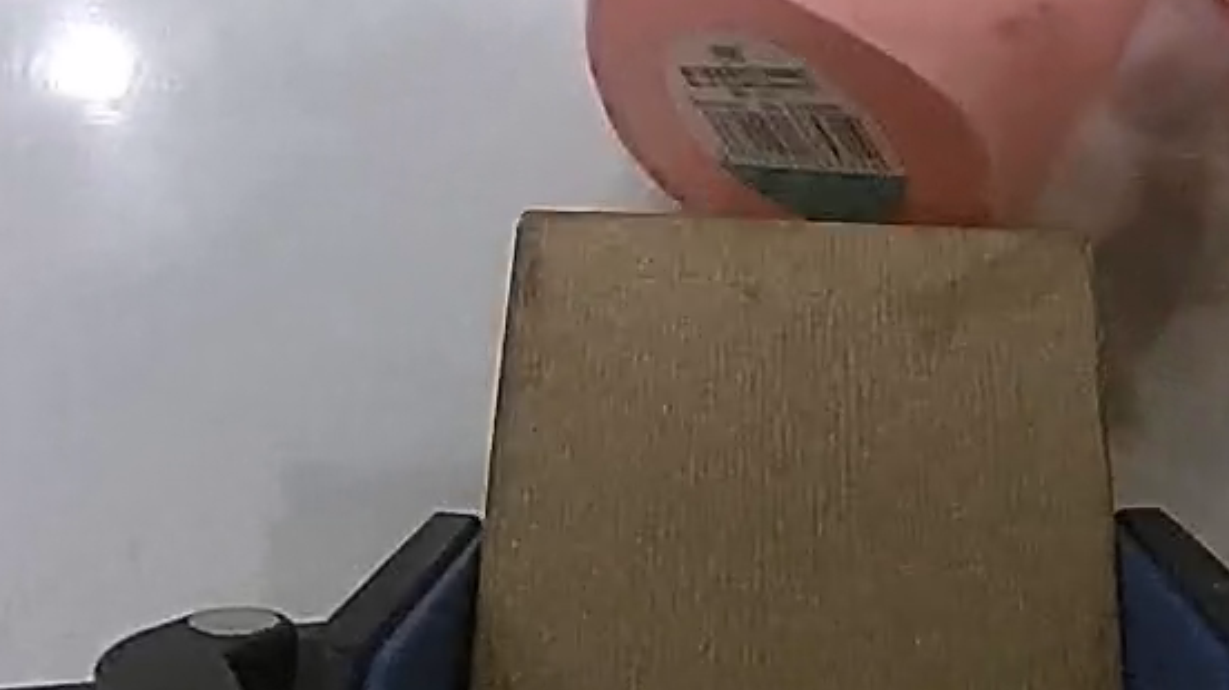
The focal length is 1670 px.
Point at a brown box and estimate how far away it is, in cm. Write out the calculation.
Position in the image: (800, 501)
Edge pixels: (489, 531), (1111, 562)
Size in pixels = √((1111 − 489)² + (562 − 531)²) = 623 px
Real size ≈ 5.5 cm
Depth = focal length × real size / size in pixels = 1670 × 5.5 / 623 = 14.7 cm
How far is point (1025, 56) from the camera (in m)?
0.17
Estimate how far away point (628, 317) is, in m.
0.15
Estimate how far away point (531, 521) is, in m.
0.14
